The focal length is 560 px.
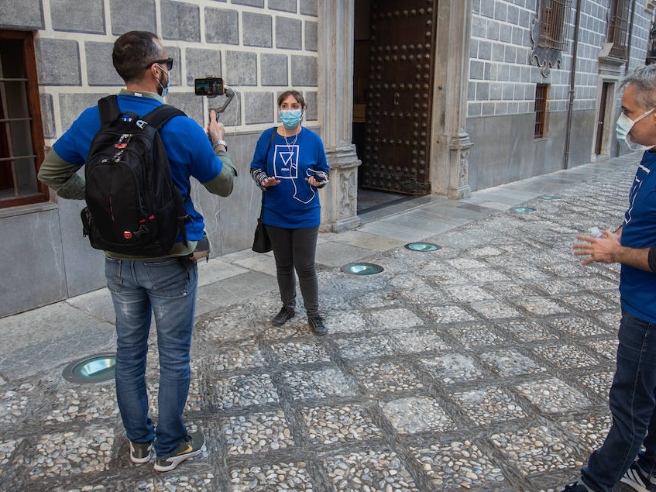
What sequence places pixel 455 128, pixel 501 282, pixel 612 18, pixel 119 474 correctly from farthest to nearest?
pixel 612 18, pixel 455 128, pixel 501 282, pixel 119 474

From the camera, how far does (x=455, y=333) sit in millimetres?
3811

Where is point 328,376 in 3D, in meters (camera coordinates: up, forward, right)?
(-0.75, 3.20, 0.01)

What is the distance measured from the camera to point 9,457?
8.16 feet

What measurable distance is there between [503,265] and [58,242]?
396 cm

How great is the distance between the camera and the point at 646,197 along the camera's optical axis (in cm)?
190

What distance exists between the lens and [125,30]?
4.29 m

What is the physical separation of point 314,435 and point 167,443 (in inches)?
26.4

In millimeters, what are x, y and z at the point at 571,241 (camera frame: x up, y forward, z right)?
(58, 6427, 2834)

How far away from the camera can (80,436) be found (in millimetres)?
2627

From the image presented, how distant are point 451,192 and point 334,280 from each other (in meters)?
4.49

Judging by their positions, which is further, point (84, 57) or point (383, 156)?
point (383, 156)

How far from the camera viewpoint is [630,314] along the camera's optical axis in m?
2.01

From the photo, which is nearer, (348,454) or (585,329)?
(348,454)

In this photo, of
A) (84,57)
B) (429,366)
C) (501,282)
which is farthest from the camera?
(501,282)

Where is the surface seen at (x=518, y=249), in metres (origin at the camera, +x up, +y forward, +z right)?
(-0.04, 6.03, 2.08)

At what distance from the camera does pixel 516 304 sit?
4377 millimetres

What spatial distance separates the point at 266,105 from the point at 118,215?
3.89 meters

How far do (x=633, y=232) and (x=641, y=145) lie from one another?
309 mm

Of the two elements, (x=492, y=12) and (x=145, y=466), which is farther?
(x=492, y=12)

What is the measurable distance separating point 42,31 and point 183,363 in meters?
2.86

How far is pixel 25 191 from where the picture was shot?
4248 mm

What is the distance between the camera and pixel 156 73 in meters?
2.13
